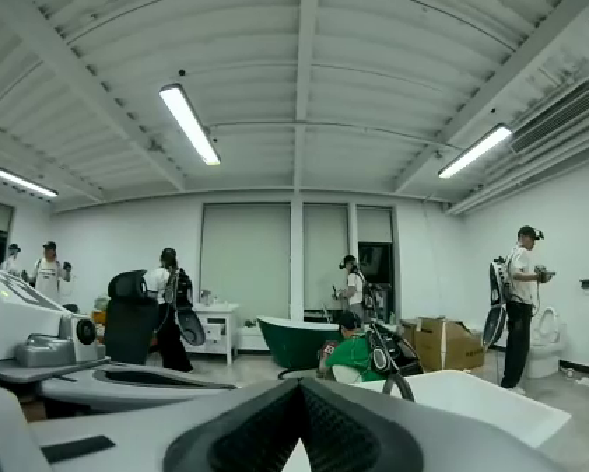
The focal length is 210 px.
Does this frame include the tub?
yes

Please determine how far apart pixel (343,121) and pixel (220,207) are. I need it in feet. Just the number.
8.4

